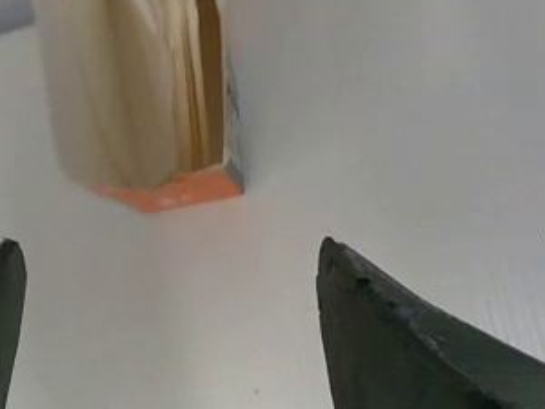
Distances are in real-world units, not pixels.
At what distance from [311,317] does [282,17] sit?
154mm

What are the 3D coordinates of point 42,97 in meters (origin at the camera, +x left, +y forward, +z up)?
(0.126, 0.376, 0.058)

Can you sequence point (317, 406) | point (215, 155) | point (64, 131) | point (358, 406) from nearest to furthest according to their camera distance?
point (358, 406) → point (64, 131) → point (215, 155) → point (317, 406)

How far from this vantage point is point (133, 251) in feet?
1.203

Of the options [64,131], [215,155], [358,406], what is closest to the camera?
[358,406]

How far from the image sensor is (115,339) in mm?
364

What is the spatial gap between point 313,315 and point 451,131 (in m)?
0.113

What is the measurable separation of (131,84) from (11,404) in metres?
0.204

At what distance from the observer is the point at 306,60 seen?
1.205 feet

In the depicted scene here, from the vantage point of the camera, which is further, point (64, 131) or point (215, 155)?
point (215, 155)

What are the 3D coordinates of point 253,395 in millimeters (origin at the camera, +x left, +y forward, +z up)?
(10, 358, -94)

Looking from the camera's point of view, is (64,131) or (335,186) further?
(335,186)

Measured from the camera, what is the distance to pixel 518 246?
354 mm

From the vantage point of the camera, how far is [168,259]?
0.365 m

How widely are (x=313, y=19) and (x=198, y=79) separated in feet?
0.408

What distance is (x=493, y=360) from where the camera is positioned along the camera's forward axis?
91 millimetres

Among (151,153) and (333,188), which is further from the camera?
(333,188)

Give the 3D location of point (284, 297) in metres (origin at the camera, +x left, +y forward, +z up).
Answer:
(-0.005, 0.360, -0.046)

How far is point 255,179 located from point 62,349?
13.4cm

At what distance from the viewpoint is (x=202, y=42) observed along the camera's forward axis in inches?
10.61

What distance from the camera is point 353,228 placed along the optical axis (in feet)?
1.180

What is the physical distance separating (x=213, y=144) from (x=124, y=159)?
0.038 meters

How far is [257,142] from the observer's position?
366 millimetres
